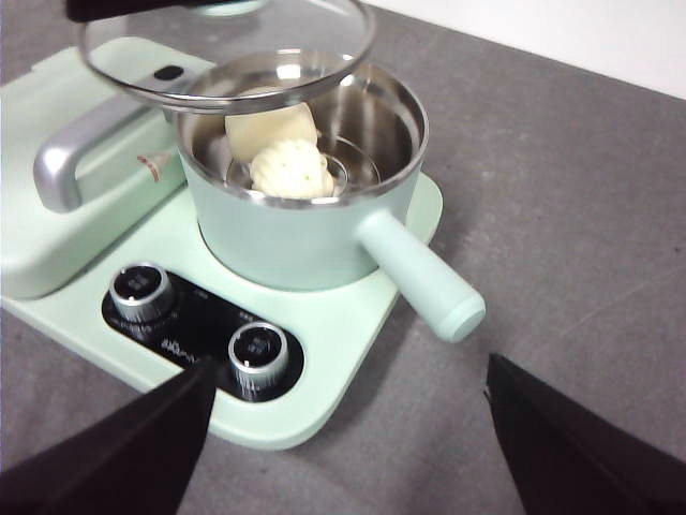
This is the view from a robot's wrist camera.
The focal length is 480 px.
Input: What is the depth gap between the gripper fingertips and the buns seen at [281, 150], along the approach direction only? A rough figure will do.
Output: 8 inches
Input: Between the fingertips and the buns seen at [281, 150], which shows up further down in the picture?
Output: the fingertips
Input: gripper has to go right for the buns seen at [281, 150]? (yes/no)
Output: no
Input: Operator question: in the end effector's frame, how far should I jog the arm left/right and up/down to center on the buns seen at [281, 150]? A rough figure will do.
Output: 2 inches left, 1 inch up
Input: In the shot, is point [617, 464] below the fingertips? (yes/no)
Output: yes
